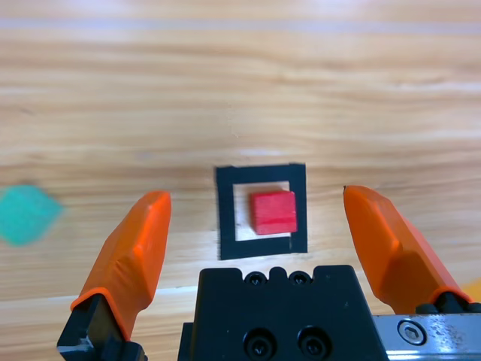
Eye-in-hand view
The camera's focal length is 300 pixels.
(1) Quick one: is the red cube under 2.2 centimetres wide? (Y/N)
Solution: N
(2) Depth of the red cube from the viewer? A rough figure will do.
Solution: 29 centimetres
